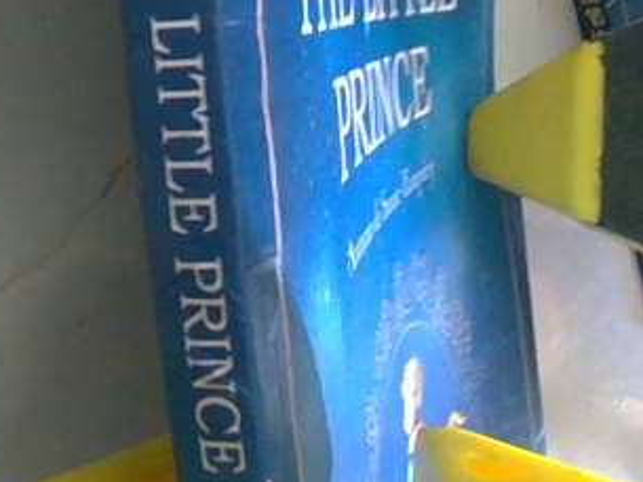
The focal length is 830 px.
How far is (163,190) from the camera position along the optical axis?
64mm

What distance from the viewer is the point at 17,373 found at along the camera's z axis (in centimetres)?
12.5

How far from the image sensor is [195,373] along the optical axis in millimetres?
67

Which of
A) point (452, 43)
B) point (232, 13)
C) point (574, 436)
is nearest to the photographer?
point (232, 13)

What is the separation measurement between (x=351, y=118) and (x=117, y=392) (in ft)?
0.220

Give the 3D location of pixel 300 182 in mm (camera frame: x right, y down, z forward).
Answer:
(-2, -6, 78)

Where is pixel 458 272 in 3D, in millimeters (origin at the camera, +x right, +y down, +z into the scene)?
(26, 6, 157)

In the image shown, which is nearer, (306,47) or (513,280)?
(306,47)

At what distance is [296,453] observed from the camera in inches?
2.99

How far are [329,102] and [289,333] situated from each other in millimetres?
27

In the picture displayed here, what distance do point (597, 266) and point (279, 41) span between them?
0.207 m

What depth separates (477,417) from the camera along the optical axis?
6.61 inches

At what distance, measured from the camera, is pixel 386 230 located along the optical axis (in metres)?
0.114

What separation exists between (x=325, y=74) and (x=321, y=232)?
0.055ft

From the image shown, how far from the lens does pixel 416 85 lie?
133 millimetres

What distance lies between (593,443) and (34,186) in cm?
20.4

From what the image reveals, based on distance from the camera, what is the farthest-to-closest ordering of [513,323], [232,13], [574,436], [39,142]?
1. [574,436]
2. [513,323]
3. [39,142]
4. [232,13]

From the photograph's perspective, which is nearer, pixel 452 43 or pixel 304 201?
pixel 304 201

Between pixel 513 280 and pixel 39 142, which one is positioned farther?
pixel 513 280

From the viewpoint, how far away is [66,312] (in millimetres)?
129

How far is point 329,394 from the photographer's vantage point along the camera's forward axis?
0.088 meters

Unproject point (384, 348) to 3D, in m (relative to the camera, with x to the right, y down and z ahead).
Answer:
(0.008, 0.014, 0.112)

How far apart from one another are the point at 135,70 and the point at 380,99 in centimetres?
5.4
